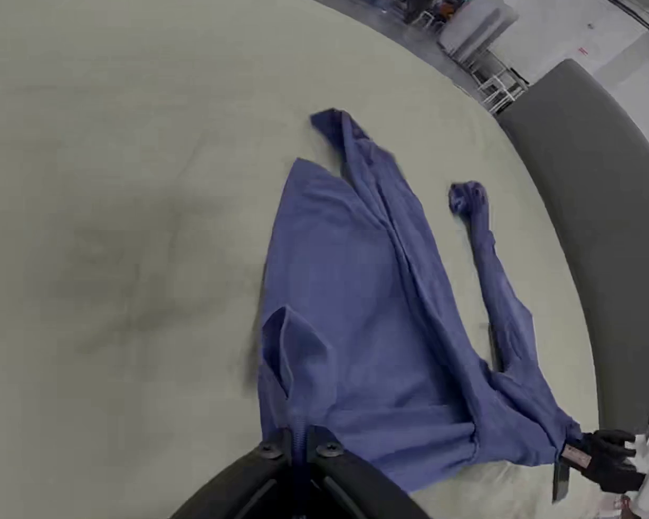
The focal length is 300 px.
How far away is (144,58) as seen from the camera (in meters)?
0.302

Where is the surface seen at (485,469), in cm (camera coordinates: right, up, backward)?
(21.3, -25.3, -28.1)

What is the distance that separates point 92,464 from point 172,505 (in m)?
0.061

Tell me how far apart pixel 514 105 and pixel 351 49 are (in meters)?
0.918

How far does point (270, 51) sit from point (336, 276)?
1.398 feet

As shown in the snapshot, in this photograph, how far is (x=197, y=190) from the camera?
251 millimetres

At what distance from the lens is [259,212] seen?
27.4cm

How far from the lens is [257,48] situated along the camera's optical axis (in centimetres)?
43.0

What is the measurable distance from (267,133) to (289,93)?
4.54 inches

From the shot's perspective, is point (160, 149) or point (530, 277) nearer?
point (160, 149)

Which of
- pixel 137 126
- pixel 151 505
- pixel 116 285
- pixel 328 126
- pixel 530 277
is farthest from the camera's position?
pixel 530 277

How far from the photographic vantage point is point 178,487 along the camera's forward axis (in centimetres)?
14.1

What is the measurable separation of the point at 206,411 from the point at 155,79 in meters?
0.373

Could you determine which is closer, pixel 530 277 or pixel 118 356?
pixel 118 356

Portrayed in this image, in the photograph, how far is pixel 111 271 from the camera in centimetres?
18.4

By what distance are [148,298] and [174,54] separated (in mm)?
363

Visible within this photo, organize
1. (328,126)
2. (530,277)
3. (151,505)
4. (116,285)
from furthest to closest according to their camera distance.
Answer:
1. (530,277)
2. (328,126)
3. (116,285)
4. (151,505)

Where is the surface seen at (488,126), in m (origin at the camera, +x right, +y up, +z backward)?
(0.613, 0.506, -0.964)

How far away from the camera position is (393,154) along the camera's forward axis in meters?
0.449

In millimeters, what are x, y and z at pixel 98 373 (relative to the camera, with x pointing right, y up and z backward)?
(-149, -72, -150)

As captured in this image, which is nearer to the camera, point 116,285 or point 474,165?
point 116,285

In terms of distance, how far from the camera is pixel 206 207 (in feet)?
0.814

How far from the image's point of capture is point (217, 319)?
0.211 metres
